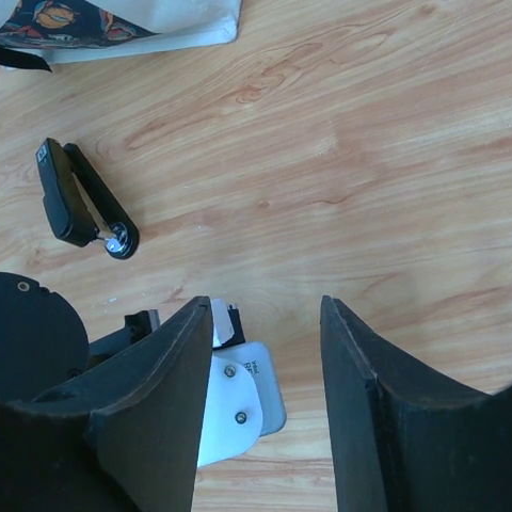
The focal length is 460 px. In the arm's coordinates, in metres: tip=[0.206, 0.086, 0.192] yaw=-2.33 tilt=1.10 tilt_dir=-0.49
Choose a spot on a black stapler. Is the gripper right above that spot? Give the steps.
Black stapler: at (64, 162)
Where the gripper would land: (385, 317)
Offset right in the image ≈ -0.291 m
Offset up in the image ≈ 0.151 m
Image right, in the arm's axes = (cos(yaw), sin(yaw)) = (cos(-2.33), sin(-2.33)) = (-0.688, -0.725)
Image up, in the arm's axes = (-sin(yaw), cos(yaw)) = (0.725, -0.688)
Move = offset right × image right + offset up × image up = -0.291 × (-0.688, -0.725) + 0.151 × (0.725, -0.688) = (0.310, 0.107) m
New position = tip + move = (0.206, 0.086) + (0.310, 0.107) = (0.516, 0.193) m
Distance to move = √(0.310² + 0.107²) = 0.328 m
Lined up (within 0.02 m)? 0.328 ≥ 0.02, so no
